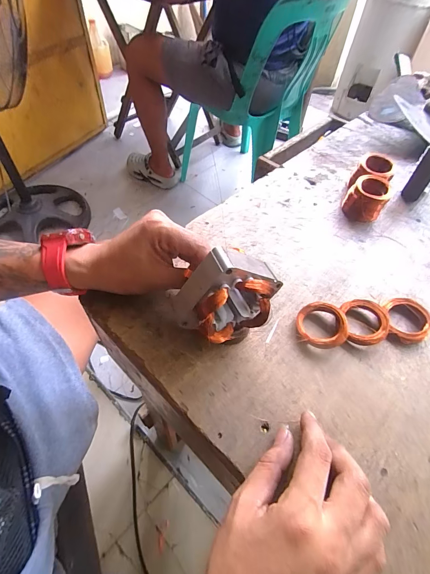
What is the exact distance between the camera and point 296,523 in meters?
0.18

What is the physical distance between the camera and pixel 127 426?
722 mm

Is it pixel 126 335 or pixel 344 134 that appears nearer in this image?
pixel 126 335

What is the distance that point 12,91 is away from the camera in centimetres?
98.0

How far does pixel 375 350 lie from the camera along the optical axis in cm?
31.7

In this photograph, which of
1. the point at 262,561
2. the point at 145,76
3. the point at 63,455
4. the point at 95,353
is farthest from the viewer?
the point at 145,76

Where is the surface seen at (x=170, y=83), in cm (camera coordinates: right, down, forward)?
(-16.4, -75.1, 115.0)

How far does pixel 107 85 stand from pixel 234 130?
109.1 centimetres

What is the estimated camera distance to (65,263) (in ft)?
0.99

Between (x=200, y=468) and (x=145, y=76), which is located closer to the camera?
(x=200, y=468)

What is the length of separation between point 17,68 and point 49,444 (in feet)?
3.52

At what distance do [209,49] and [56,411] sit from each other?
1145 mm

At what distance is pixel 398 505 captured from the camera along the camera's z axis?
0.789 ft

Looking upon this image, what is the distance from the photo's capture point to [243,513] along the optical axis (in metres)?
0.21

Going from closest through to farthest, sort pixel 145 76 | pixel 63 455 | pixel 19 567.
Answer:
pixel 19 567
pixel 63 455
pixel 145 76

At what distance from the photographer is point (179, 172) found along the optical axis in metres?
1.61

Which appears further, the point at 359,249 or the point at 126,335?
the point at 359,249

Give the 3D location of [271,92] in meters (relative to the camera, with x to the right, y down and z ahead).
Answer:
(0.196, -0.675, 1.080)

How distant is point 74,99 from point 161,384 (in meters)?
1.66

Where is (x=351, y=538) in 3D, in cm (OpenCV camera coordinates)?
(8.5, 15.7, 19.4)

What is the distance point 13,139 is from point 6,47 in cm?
60.3

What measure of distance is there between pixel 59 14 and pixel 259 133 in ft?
3.21

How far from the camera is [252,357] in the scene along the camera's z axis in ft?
1.00
